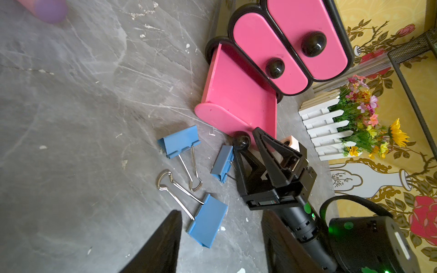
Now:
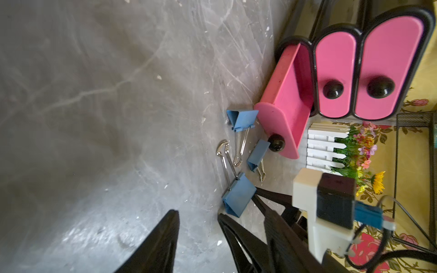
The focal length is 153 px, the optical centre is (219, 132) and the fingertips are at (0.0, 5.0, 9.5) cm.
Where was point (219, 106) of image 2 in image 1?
[145, 141]
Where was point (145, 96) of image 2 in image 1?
[27, 172]
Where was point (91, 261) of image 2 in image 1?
out of view
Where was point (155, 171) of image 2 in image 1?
[67, 241]
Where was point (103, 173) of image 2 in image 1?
out of view
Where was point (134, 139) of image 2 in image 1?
[23, 220]
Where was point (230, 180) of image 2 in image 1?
[190, 209]
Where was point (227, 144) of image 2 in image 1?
[170, 173]
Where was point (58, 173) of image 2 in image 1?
out of view
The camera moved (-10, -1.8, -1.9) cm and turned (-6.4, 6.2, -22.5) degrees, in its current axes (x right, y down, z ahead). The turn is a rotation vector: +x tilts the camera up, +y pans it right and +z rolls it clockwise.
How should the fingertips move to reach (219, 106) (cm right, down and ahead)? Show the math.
In image 1: (145, 141)
Lens distortion: small
Without the rotation = (145, 141) rotated by (6.4, -6.2, 22.5) degrees = (129, 90)
Parallax in x = 129 - 219 = -90 px
Pixels from centre = 129 - 219 = -90 px
Depth = (focal length · move right - pixels from centre · move ahead) / parallax = (153 · (-10) - (-90) · (-1.9)) / (-90) = (-1530 - 171) / (-90) = -1701 / (-90) = 18.9 cm
Right of the camera ≈ 0.1 cm
Down from the camera ≈ -3.0 cm
Offset = (right, down, depth) - fingertips = (0.1, -3.0, 18.9) - (0.0, 5.0, 9.5) = (0.1, -8.0, 9.4) cm
Between the fingers? no
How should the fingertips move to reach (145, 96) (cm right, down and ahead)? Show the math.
In image 1: (27, 172)
Lens distortion: small
Without the rotation = (27, 172) rotated by (6.4, -6.2, 22.5) degrees = (-21, 67)
Parallax in x = -21 - 145 = -166 px
Pixels from centre = -21 - 219 = -240 px
Depth = (focal length · move right - pixels from centre · move ahead) / parallax = (153 · (-10) - (-240) · (-1.9)) / (-166) = (-1530 - 456) / (-166) = -1986 / (-166) = 12.0 cm
Right of the camera ≈ -5.8 cm
Down from the camera ≈ -2.6 cm
Offset = (right, down, depth) - fingertips = (-5.8, -2.6, 12.0) - (0.0, 5.0, 9.5) = (-5.8, -7.6, 2.5) cm
Between the fingers? no
